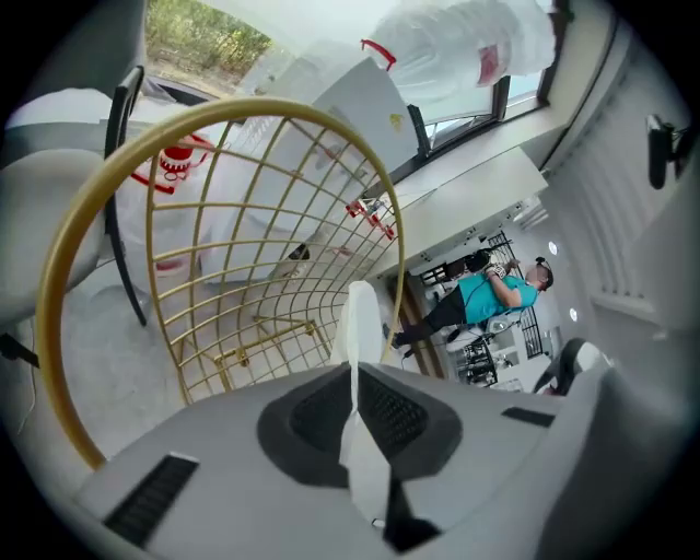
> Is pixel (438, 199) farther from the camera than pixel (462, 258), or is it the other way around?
pixel (462, 258)
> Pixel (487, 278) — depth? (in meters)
1.18
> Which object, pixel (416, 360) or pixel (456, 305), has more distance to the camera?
pixel (416, 360)
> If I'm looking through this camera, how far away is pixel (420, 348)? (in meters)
1.99
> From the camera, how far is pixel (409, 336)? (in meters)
1.50
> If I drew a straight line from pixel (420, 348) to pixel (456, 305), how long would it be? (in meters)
0.99
